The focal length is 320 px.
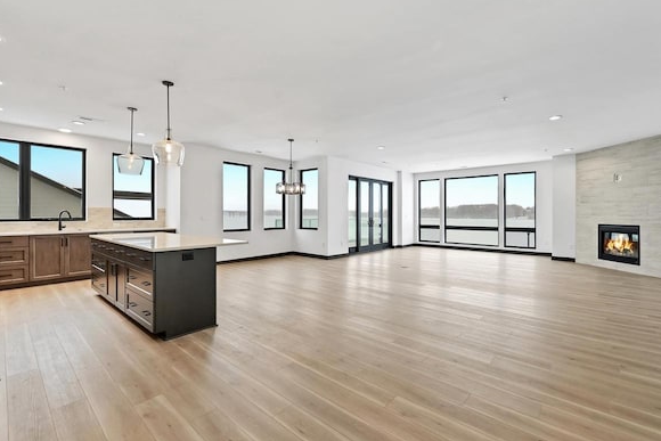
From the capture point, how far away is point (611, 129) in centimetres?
598

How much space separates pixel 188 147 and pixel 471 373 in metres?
6.88

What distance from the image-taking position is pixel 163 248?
3.12 metres

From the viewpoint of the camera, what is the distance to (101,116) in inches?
197

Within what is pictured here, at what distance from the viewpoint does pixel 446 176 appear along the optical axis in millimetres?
11628

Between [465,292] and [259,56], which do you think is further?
[465,292]

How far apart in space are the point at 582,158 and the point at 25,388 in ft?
35.2

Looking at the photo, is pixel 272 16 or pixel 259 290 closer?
pixel 272 16

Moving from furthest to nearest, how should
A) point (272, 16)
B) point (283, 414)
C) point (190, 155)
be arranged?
1. point (190, 155)
2. point (272, 16)
3. point (283, 414)

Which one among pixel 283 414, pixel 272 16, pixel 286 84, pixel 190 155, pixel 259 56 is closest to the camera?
pixel 283 414

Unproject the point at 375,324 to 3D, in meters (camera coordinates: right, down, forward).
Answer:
(0.51, 1.18, 3.74)

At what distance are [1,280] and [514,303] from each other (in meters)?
7.76

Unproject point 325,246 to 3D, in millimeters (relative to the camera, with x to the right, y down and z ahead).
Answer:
(-152, 706, 8856)

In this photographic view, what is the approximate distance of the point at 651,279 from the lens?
20.8ft

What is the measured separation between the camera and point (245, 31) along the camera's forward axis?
2.67 m

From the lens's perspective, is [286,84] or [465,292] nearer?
[286,84]

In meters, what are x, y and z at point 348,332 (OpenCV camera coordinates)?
(0.18, 1.19, 3.50)

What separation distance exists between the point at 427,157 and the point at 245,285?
6007 millimetres

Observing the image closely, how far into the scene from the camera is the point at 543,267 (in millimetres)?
7733

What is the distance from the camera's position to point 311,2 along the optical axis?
7.60 feet

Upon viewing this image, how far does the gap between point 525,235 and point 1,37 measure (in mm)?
11734

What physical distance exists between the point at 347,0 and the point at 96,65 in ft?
8.85

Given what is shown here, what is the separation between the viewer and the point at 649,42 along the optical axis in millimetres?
2896
